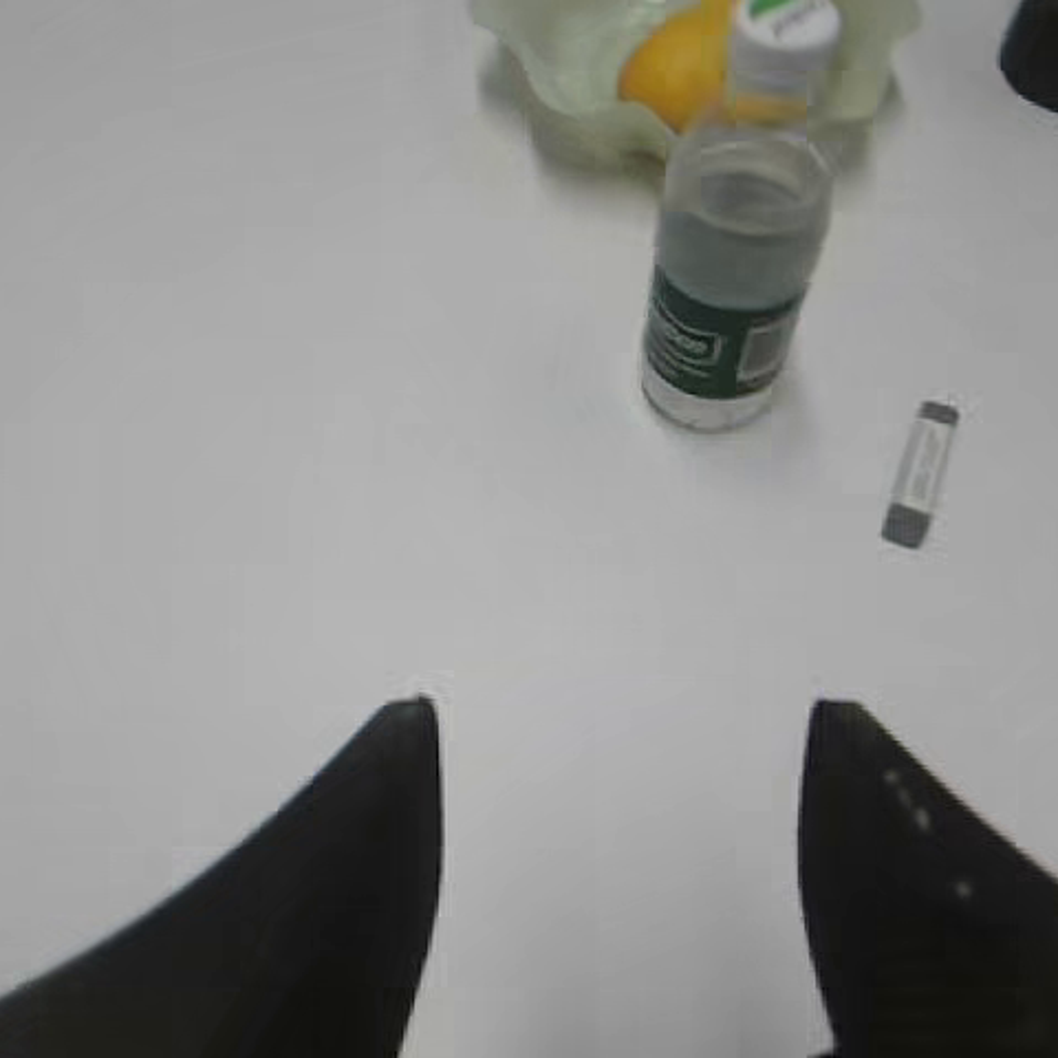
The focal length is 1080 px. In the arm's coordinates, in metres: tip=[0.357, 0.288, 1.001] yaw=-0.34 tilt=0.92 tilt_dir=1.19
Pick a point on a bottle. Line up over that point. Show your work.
Bottle: pixel (743, 214)
Spot straight below the gripper: (552, 1027)
Offset right in the picture ≈ 0.049 m
Offset up in the picture ≈ 0.223 m
Picture right, in the arm's axes = (cos(yaw), sin(yaw)) = (cos(-0.34), sin(-0.34)) = (0.943, -0.333)
Picture up, in the arm's axes = (-sin(yaw), cos(yaw)) = (0.333, 0.943)
Move = offset right × picture right + offset up × picture up = 0.049 × (0.943, -0.333) + 0.223 × (0.333, 0.943) = (0.120, 0.194) m
New position = tip + move = (0.357, 0.288) + (0.120, 0.194) = (0.477, 0.482) m
Distance to move = √(0.120² + 0.194²) = 0.228 m
Lined up to begin with (within 0.02 m)? 0.228 ≥ 0.02, so no
